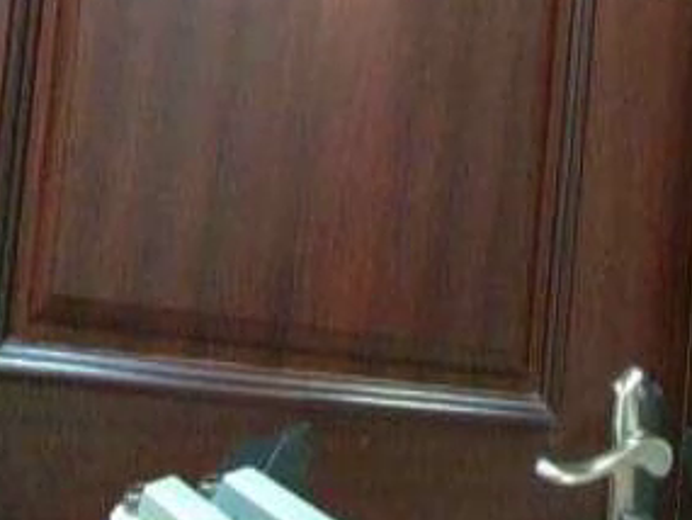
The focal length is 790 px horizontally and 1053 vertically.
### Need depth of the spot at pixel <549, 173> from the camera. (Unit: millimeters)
approx. 647 mm

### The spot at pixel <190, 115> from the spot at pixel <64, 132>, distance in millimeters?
approx. 90 mm

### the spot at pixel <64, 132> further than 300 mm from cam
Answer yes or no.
yes

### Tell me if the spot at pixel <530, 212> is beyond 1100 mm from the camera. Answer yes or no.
no

